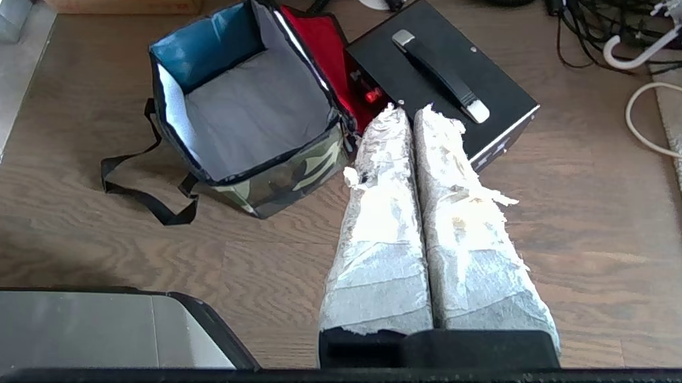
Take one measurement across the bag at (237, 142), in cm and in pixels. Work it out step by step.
Real size: about 33.2 cm
Edge pixels: (182, 27), (272, 213)
Size in pixels = sqrt((272 - 182)^2 + (213 - 27)^2) = 207 px
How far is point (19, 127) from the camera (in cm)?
80.4
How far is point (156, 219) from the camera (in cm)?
73.2
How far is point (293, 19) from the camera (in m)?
0.869
